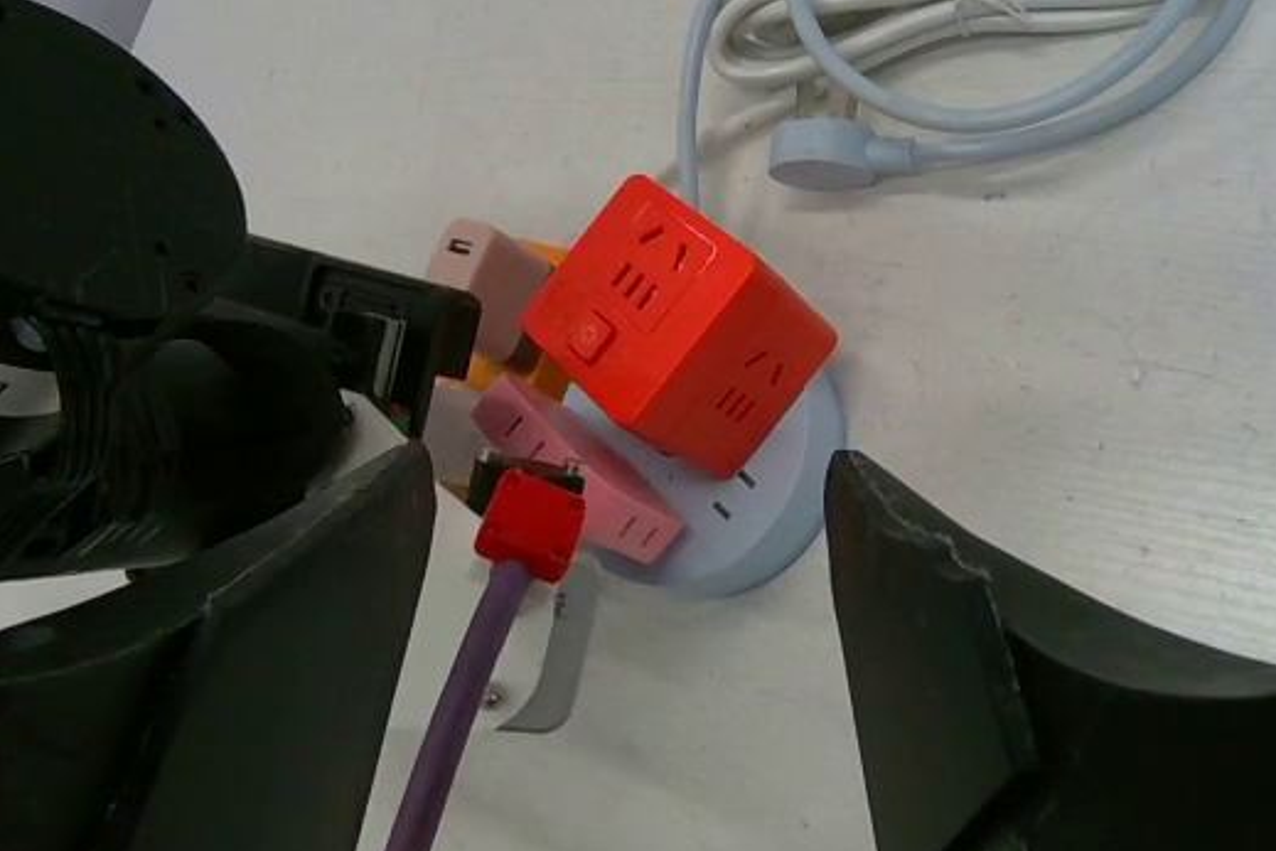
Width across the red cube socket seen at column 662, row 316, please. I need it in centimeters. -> 8 cm, roughly.
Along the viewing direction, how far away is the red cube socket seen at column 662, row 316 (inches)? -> Close to 10 in.
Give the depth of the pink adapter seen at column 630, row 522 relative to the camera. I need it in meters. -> Somewhere near 0.28 m.
